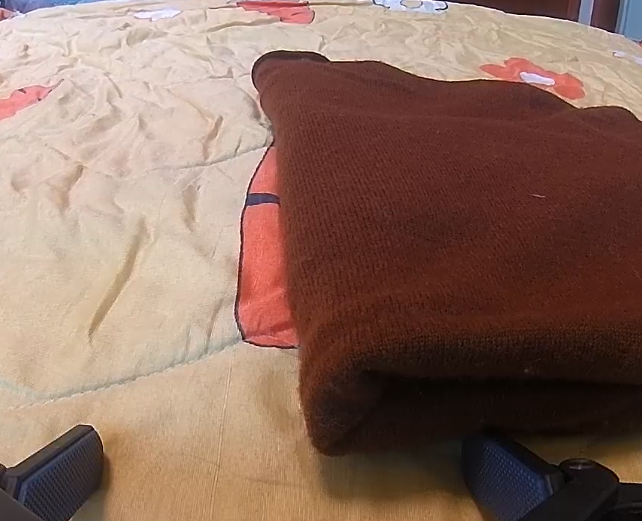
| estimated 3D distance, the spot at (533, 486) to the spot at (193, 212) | 7.2in. |
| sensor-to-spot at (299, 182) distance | 7.9in. |
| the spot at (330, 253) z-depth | 6.4in. |
